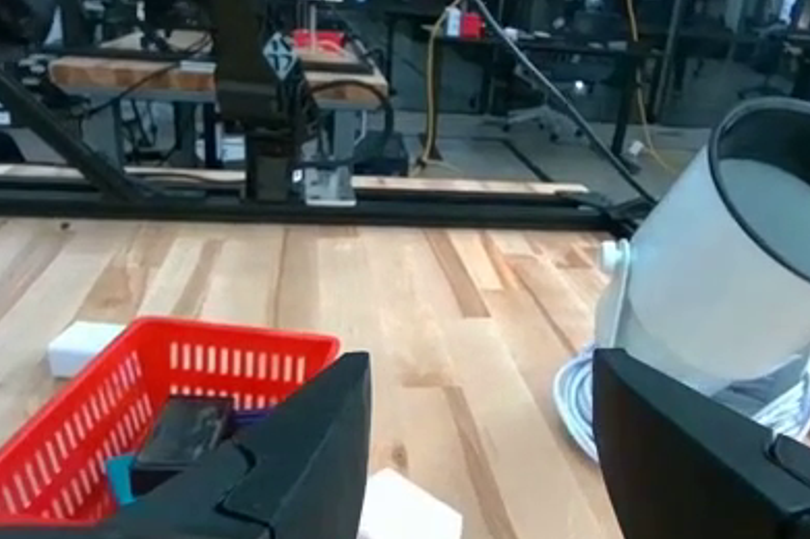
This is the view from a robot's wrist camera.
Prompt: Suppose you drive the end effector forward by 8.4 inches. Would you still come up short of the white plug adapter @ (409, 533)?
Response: No

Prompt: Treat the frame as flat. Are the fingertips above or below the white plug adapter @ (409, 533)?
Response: Above

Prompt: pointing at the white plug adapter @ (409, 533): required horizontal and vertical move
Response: Left: 0.8 inches, then down: 5.8 inches

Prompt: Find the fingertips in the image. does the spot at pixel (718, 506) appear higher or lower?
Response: Lower

